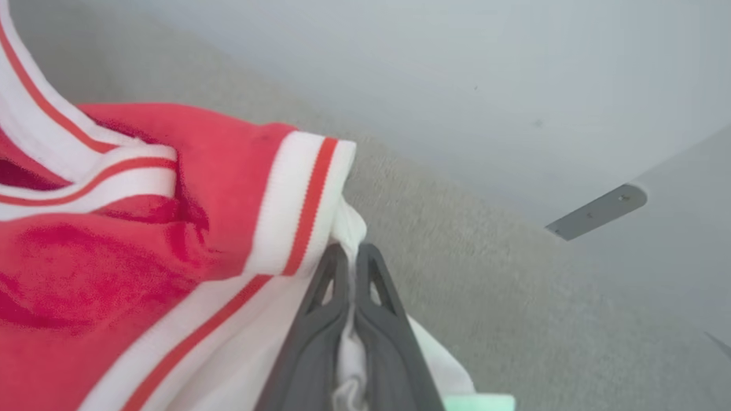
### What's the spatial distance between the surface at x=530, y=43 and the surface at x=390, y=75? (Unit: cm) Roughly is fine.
12

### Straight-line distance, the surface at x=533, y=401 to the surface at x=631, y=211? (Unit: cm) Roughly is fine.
24

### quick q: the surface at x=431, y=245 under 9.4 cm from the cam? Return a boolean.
false

